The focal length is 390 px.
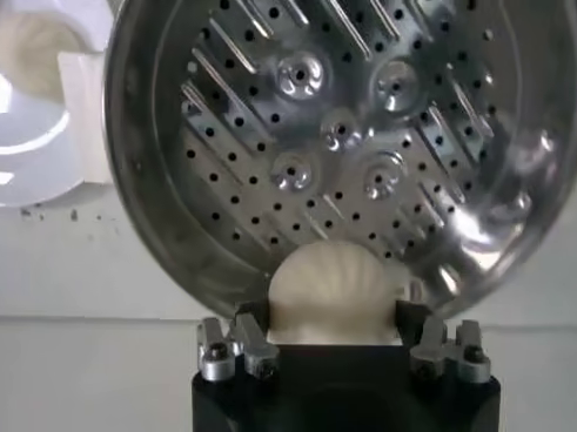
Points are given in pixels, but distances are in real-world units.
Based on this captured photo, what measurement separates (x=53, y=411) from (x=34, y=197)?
0.732ft

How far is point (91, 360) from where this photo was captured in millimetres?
445

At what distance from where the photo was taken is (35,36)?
0.376 metres

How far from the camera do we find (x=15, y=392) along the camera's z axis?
405mm

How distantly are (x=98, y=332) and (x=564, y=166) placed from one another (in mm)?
510

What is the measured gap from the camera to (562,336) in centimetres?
53.0

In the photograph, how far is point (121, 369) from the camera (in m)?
0.438

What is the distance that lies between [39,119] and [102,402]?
11.57 inches

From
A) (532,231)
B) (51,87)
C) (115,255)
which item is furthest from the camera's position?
(115,255)

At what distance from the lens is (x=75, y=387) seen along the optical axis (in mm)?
412

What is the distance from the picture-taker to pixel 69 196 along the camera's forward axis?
444mm

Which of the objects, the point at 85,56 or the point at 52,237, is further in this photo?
the point at 52,237

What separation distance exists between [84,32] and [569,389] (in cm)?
70.6

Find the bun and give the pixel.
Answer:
(334,291)

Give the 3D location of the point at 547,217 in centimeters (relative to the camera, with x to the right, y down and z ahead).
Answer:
(17.0, 0.1, 24.0)

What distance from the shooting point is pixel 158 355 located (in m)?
0.460

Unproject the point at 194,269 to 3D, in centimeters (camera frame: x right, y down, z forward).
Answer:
(-6.3, 3.6, 26.6)

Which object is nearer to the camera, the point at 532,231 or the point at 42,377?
the point at 532,231
